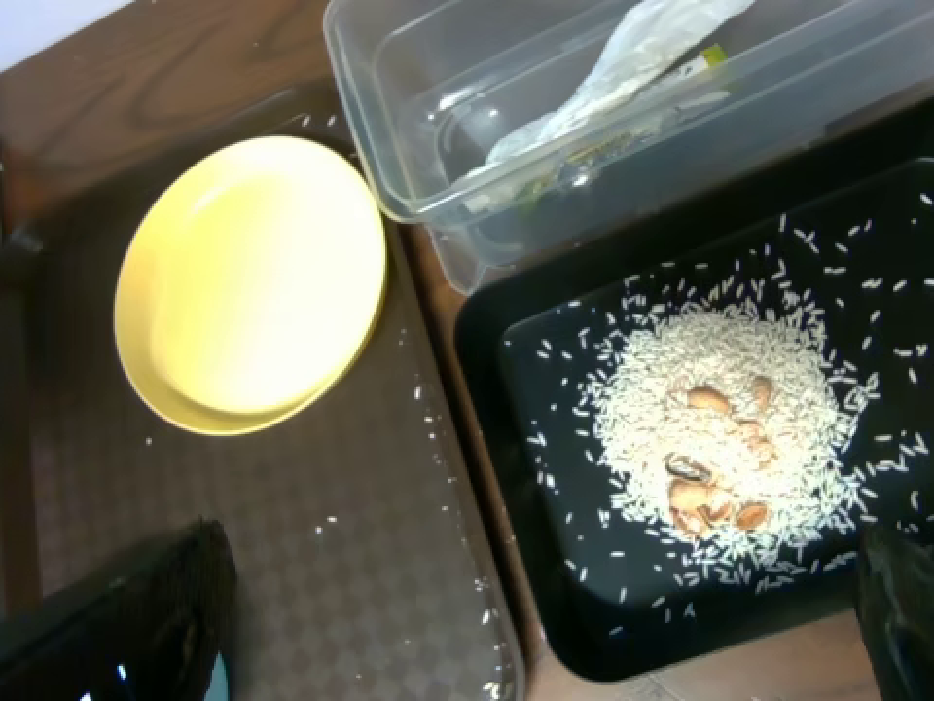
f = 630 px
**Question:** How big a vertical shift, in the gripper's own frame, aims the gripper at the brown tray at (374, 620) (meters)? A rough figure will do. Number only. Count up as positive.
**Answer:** -0.19

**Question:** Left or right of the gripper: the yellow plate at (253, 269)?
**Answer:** left

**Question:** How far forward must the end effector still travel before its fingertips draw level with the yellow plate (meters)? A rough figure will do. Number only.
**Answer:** 0.30

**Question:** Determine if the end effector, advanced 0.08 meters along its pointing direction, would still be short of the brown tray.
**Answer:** yes

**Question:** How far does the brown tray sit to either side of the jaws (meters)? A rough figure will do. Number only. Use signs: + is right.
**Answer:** -0.08

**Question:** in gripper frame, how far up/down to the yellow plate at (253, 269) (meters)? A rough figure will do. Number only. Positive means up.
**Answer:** -0.05

